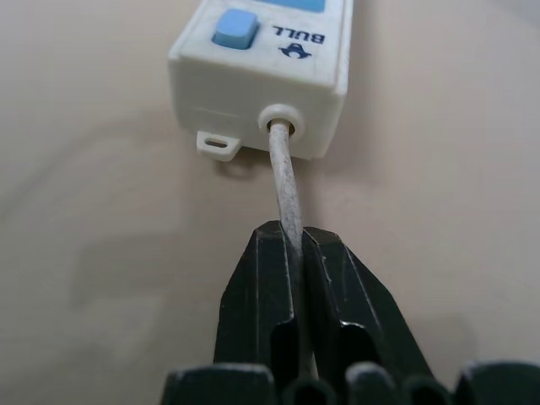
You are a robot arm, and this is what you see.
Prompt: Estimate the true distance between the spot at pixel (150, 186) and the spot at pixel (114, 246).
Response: The distance is about 2.8 centimeters.

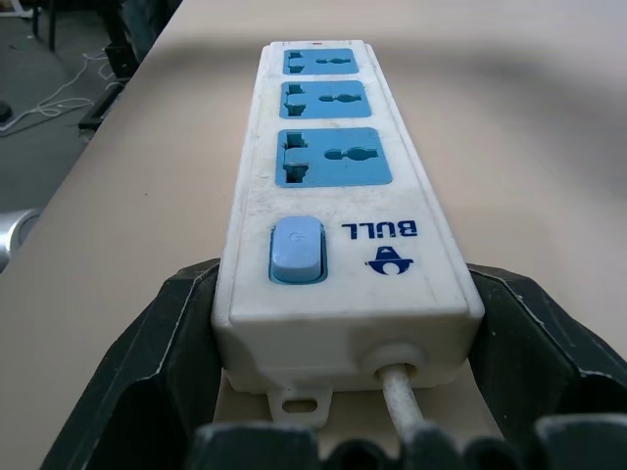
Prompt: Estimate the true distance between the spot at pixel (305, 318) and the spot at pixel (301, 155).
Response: The distance is about 6.1 centimeters.

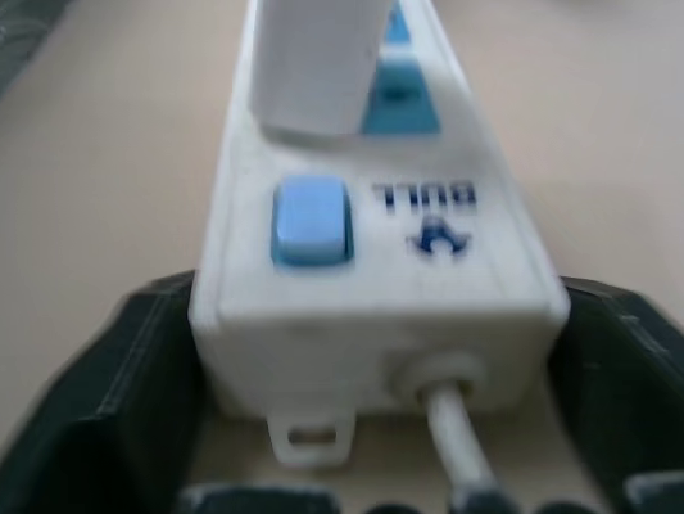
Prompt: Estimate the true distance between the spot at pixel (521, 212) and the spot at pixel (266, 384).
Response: The distance is about 5.2 centimeters.

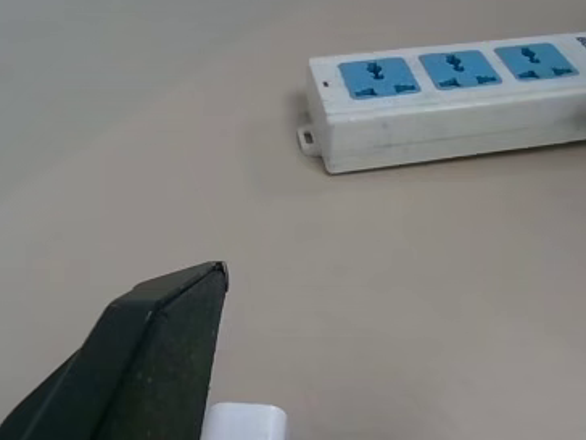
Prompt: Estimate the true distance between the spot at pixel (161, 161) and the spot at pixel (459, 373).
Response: The distance is about 16.9 centimeters.

